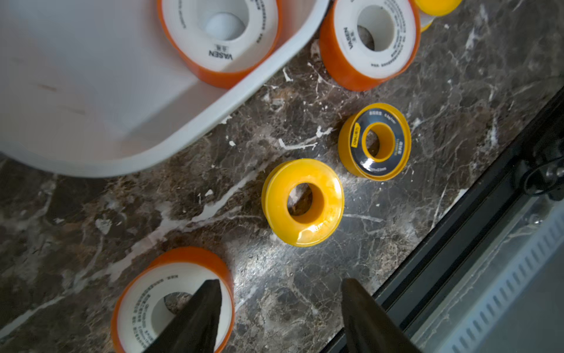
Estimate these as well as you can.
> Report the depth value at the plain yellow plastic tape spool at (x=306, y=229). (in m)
Close to 0.140m.
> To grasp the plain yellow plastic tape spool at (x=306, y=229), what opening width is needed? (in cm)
roughly 5.9cm
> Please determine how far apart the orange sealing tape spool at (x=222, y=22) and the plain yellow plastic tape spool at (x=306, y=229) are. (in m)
Estimated: 0.150m.
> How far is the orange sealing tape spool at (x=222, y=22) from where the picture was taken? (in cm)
Somewhere near 14.0cm.
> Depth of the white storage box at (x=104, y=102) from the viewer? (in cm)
I'd estimate 12.9cm.
